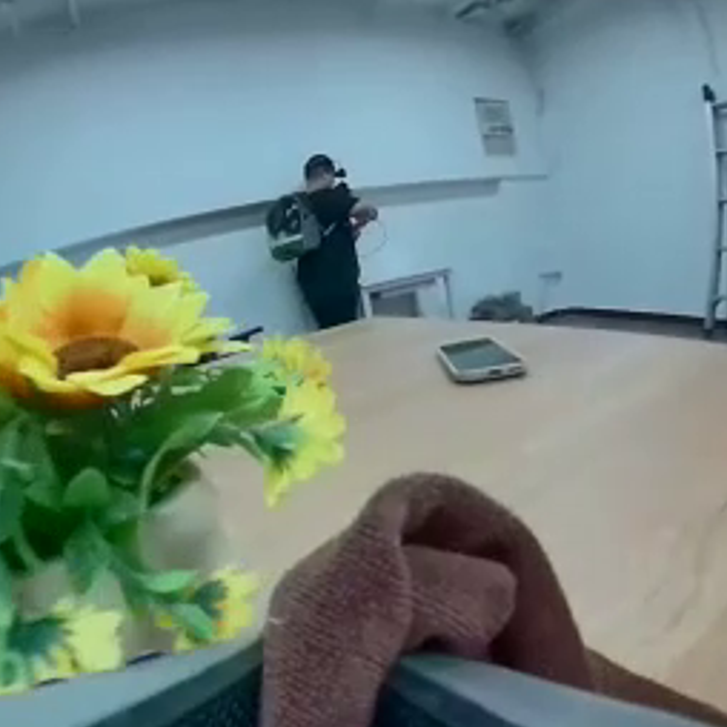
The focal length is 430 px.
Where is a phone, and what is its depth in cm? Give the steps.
Position in the image: (470, 362)
Edges: (439, 360), (519, 360)
Apparent size = 519 - 439 = 80 px
Actual size ~ 9.6 cm
Distance = focal length * actual size / apparent size = 430 * 9.6 / 80 = 51.6 cm
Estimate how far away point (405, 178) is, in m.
3.235
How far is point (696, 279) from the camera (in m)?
2.764
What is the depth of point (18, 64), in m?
2.079
